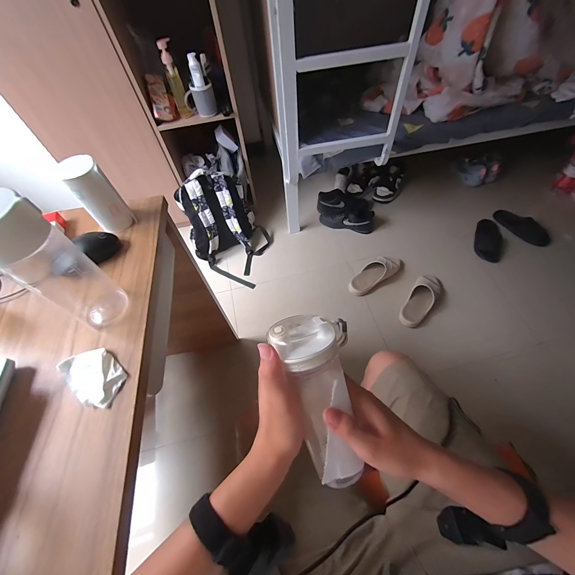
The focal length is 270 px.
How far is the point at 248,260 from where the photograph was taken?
142.0cm

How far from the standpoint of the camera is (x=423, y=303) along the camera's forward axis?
116.8cm

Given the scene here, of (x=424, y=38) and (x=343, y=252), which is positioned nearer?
(x=424, y=38)

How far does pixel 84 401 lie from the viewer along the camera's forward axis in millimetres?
349

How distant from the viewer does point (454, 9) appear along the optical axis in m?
0.962

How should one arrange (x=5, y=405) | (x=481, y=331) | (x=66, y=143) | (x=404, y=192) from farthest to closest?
(x=404, y=192) > (x=481, y=331) > (x=66, y=143) > (x=5, y=405)

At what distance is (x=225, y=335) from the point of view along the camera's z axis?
1131mm

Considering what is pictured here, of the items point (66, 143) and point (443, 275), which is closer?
point (66, 143)

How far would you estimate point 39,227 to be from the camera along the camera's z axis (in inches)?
11.41

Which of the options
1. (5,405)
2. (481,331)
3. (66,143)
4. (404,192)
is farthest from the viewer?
(404,192)

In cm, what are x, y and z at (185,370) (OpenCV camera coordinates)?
(-42.1, 34.1, 112.9)

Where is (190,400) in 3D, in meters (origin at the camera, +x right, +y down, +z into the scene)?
(-0.406, 0.471, 1.141)

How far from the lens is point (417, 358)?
1125mm

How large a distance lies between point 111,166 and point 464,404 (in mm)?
1715

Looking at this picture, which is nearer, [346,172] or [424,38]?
[424,38]

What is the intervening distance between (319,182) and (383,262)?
70.8 cm

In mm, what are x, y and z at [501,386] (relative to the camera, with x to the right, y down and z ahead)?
(809, 373, 1035)

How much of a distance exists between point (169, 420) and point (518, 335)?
158.4 cm

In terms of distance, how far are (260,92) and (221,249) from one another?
3.513 ft

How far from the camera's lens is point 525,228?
1.417m

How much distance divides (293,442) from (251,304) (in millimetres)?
1077

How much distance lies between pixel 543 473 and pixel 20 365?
1415 mm

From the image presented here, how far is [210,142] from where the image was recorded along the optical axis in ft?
4.632
